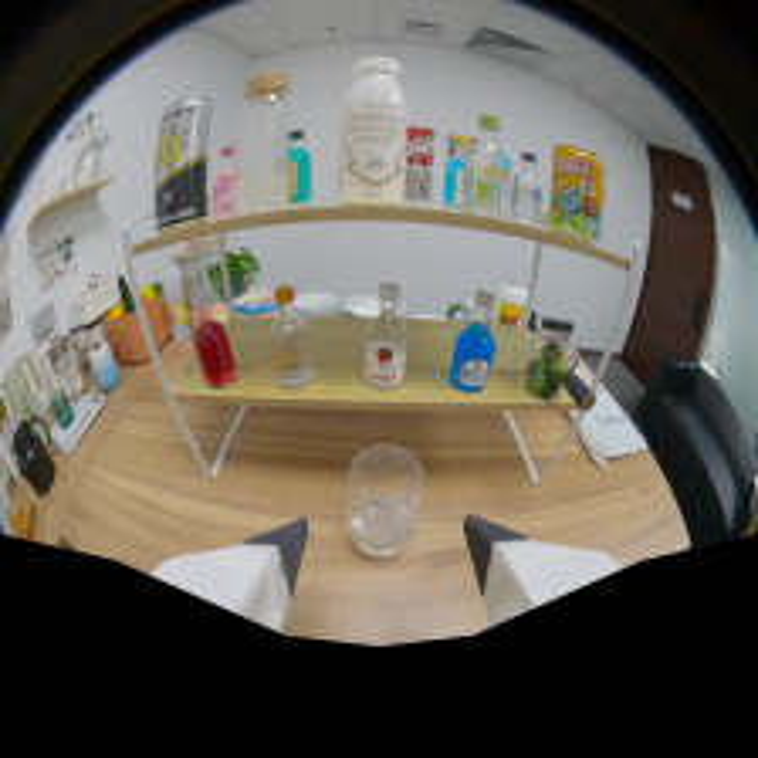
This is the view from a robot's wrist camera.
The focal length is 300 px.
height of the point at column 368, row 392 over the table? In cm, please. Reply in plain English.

The point at column 368, row 392 is 15.8 cm above the table.

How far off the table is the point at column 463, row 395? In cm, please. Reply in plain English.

Measured up from the table, the point at column 463, row 395 is at 15.9 cm.

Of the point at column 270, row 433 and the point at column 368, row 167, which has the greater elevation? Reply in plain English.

The one that's higher is the point at column 368, row 167.

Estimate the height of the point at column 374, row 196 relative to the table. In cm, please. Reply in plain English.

The point at column 374, row 196 is 33.4 cm above the table.

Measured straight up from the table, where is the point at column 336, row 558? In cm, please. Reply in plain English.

The point at column 336, row 558 is 0.0 cm above the table.

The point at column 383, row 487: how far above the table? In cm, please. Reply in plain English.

The point at column 383, row 487 is 6.8 cm above the table.

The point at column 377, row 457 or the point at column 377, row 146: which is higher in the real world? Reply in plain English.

Of the point at column 377, row 457 and the point at column 377, row 146, the point at column 377, row 146 is higher.

